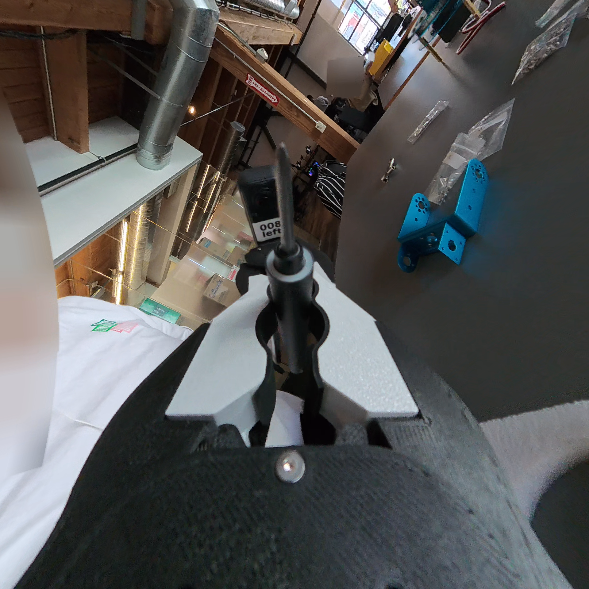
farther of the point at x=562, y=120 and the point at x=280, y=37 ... point at x=280, y=37
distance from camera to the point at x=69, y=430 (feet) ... 0.7
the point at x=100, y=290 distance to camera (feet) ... 13.5
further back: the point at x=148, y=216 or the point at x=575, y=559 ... point at x=148, y=216
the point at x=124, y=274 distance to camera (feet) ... 13.5
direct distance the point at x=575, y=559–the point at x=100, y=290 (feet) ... 17.1
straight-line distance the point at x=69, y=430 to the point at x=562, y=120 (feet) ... 1.4
